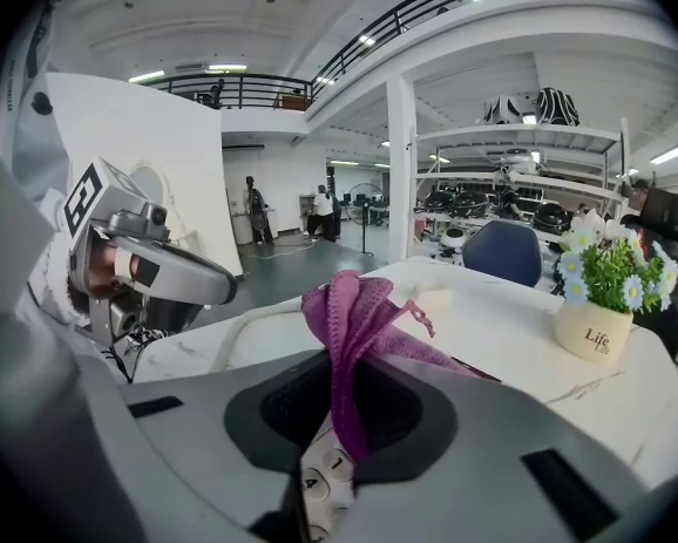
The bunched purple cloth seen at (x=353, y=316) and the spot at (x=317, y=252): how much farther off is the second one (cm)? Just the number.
316.1
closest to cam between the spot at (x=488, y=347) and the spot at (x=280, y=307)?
spot at (x=488, y=347)
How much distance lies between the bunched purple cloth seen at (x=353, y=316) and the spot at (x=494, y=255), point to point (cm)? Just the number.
101.4
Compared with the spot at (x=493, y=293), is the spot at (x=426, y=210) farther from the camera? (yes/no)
yes
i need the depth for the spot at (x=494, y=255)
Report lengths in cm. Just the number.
73.0
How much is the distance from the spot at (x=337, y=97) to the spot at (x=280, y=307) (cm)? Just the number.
341.2
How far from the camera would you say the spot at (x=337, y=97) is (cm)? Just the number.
214.4
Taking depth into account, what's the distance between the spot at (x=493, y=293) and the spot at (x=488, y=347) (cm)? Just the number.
17.1
